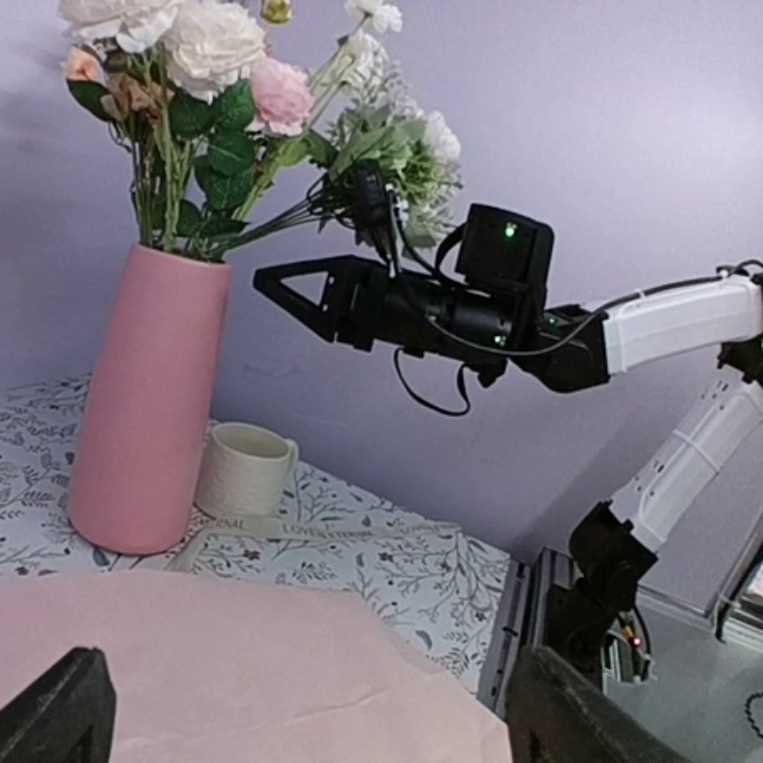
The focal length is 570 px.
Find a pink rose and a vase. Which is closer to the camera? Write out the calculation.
Pink rose: at (278, 84), depth ≈ 36.9 cm
Vase: at (153, 380), depth ≈ 44.5 cm
Compare the depths: 36.9 < 44.5
Closer: pink rose
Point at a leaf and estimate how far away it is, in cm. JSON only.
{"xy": [231, 151], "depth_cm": 38.1}
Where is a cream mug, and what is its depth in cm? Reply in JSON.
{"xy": [250, 460], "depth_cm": 58.0}
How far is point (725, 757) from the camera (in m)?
0.380
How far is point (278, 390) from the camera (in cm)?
89.5
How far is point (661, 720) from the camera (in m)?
0.431
